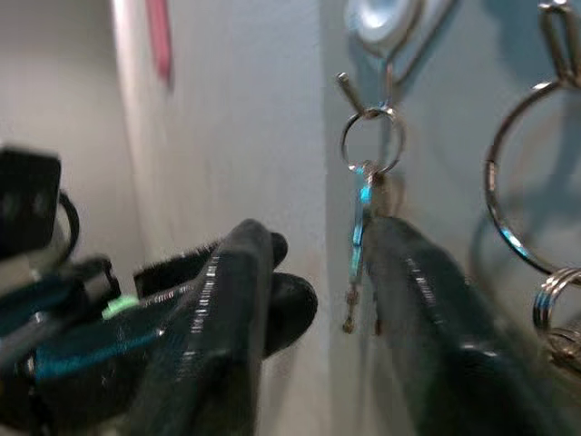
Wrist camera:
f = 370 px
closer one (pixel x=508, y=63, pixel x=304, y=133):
Pixel x=508, y=63
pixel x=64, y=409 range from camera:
4 inches
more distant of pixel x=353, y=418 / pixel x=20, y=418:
Pixel x=353, y=418
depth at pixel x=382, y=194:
6 inches
